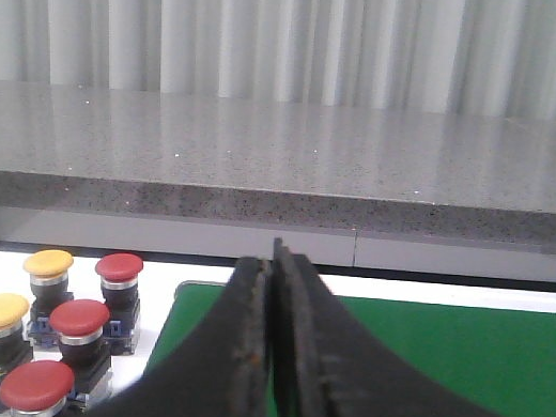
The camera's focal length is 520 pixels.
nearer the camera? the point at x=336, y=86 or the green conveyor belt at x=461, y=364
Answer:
the green conveyor belt at x=461, y=364
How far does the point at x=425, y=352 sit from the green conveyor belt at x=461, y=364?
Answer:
23 millimeters
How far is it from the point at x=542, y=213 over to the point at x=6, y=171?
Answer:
580 millimeters
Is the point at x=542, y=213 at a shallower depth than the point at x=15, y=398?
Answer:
no
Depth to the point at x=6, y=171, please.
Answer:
575 millimeters
